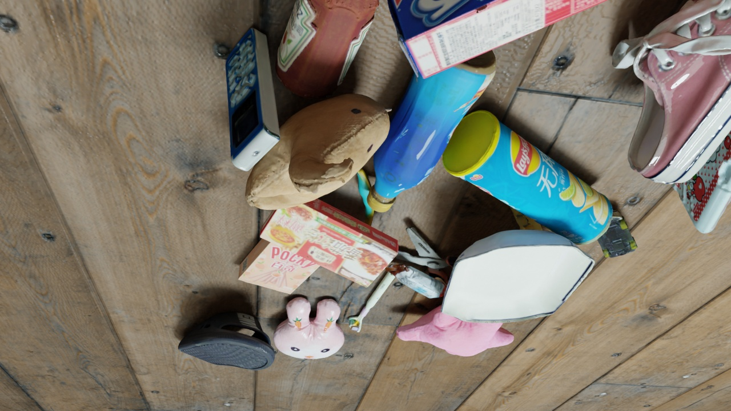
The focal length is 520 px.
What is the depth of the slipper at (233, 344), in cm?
87.1
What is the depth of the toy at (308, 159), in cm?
45.3
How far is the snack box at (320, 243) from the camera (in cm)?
63.2
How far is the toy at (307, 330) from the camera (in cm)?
87.9
